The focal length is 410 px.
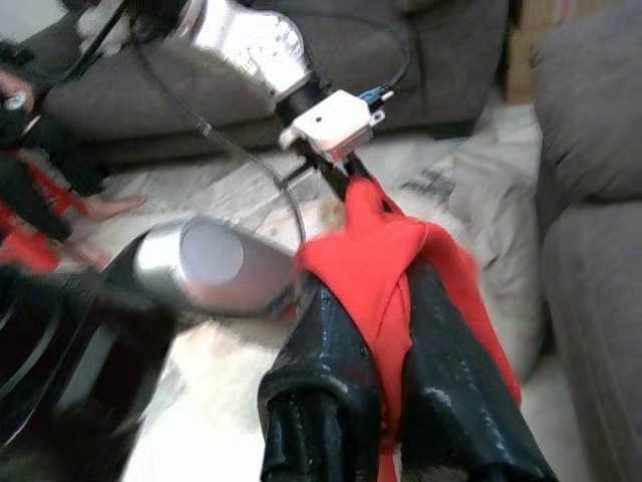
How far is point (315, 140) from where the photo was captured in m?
0.309

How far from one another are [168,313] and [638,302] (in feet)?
1.541

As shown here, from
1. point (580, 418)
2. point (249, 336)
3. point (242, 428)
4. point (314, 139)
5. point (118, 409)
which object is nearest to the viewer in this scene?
point (118, 409)

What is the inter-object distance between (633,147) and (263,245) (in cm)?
44.2

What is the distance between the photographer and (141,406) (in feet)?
0.895

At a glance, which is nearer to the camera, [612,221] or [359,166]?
[359,166]

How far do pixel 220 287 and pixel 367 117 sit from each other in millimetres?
172

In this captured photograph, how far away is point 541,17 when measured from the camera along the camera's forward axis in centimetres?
114.3

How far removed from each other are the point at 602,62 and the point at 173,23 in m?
0.492

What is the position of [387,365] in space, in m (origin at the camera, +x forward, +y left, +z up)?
(0.059, -0.010, -0.019)

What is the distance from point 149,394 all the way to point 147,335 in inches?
1.57

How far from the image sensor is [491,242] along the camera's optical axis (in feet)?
2.656

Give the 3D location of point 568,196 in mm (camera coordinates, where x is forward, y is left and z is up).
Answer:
(544, -336, 54)

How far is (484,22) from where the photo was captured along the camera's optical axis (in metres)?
1.016

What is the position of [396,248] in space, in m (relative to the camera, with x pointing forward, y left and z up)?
(0.075, -0.014, -0.002)

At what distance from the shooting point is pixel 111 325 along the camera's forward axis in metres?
0.262

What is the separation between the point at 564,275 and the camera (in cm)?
53.1

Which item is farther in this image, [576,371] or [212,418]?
[212,418]

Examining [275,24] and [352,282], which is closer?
[352,282]

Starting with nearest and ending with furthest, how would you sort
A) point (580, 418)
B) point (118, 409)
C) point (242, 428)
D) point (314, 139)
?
point (118, 409) < point (314, 139) < point (580, 418) < point (242, 428)

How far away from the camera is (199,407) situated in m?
1.030

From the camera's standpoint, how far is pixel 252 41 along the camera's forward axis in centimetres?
32.6

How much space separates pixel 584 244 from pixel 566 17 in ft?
3.133
